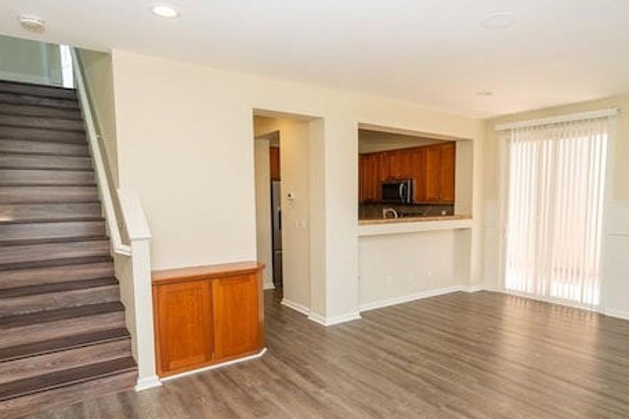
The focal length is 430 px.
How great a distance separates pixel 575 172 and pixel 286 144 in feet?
11.9

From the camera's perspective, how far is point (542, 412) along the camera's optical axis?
8.71 ft

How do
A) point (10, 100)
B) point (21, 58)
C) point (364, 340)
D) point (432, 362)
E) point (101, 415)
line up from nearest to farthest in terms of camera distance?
point (101, 415) < point (432, 362) < point (364, 340) < point (10, 100) < point (21, 58)

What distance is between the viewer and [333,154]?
189 inches

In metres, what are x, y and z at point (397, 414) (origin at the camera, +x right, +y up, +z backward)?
(0.56, -1.38, -2.75)

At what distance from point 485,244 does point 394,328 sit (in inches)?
99.6

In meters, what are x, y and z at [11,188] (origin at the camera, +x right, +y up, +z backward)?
(-2.94, 0.19, -4.60)

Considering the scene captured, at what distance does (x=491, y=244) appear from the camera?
6.17 m

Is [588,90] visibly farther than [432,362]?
Yes

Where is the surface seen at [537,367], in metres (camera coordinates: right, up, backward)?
(1.90, -1.34, -3.38)

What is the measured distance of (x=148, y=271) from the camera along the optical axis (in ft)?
10.9

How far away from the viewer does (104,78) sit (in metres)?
3.97

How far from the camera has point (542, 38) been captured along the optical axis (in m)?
2.93

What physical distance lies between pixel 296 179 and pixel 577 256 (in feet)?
12.0

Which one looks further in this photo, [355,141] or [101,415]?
[355,141]

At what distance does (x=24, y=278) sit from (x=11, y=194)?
1139mm

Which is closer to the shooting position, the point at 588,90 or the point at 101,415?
the point at 101,415

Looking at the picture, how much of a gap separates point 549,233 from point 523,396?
3.07 meters

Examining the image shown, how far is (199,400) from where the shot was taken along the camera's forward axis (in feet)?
10.2

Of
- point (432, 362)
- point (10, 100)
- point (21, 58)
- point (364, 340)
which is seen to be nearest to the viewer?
point (432, 362)

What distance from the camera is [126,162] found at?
12.0 feet

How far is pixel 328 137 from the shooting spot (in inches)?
187

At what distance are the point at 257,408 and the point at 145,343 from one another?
3.39 feet
